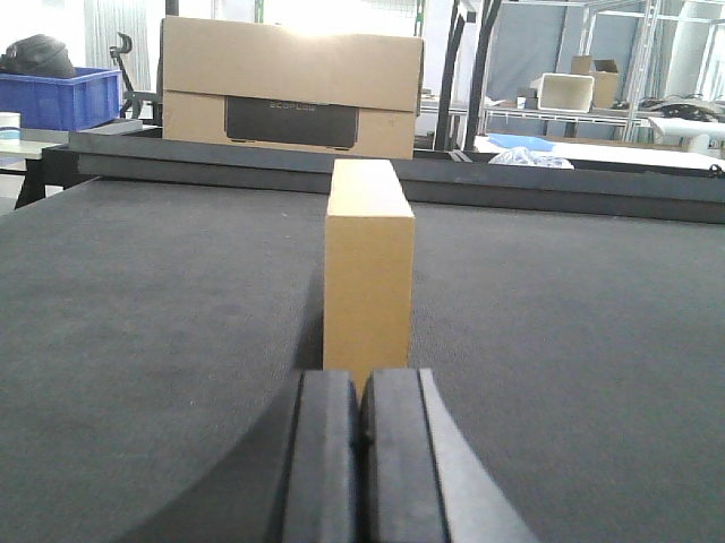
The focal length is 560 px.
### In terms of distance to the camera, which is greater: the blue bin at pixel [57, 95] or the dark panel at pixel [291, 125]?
The blue bin is further.

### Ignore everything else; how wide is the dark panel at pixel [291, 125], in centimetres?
I'd say 7.2 cm.

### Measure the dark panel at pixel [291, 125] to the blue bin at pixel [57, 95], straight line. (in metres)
Roughly 0.956 m in a straight line.

